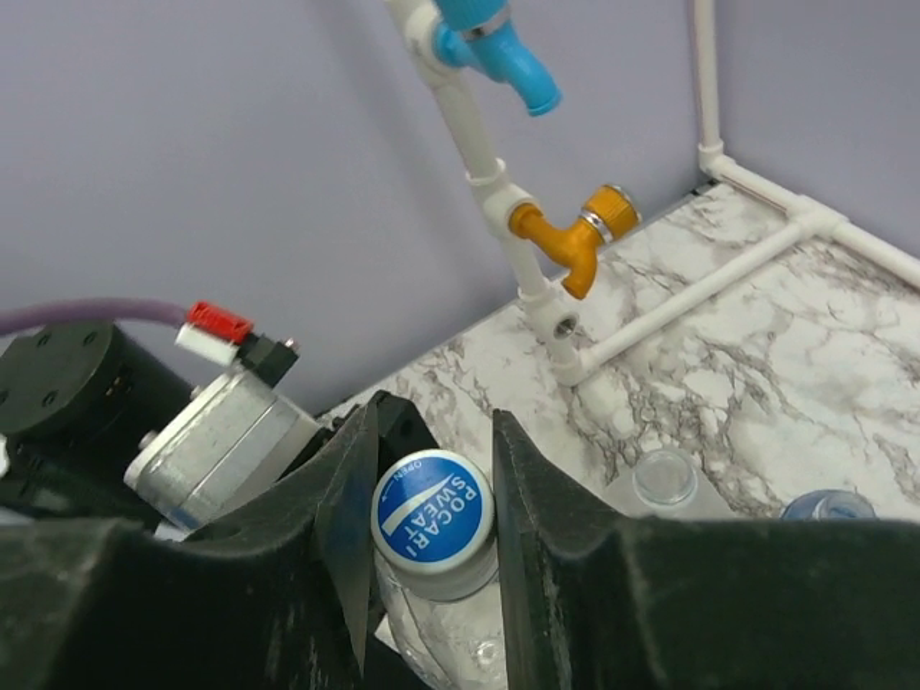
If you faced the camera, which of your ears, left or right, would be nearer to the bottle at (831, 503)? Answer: left
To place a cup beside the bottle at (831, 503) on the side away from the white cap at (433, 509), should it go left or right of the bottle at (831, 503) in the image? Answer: right
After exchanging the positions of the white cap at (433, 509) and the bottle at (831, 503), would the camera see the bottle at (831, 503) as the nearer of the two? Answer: yes
